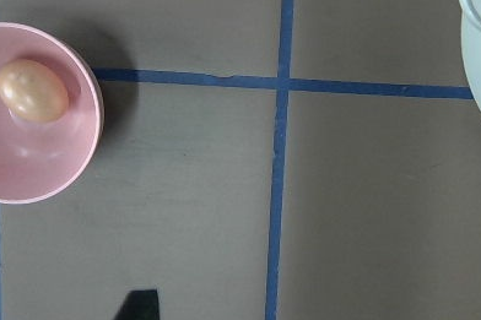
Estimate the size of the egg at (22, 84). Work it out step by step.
Physical span ≈ 5.8 cm
Edge pixels: (1, 67), (61, 115)
Apparent span = √((61 - 1)² + (115 - 67)²) = 77 px
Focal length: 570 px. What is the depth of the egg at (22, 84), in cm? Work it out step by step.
Distance = focal length · physical span / apparent span = 570 · 5.8 / 77 = 42.9 cm
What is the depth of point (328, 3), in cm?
45.6
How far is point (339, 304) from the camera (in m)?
0.493
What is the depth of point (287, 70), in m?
0.465
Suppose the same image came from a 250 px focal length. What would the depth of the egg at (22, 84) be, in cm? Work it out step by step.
Distance = focal length · physical span / apparent span = 250 · 5.8 / 77 = 18.8 cm
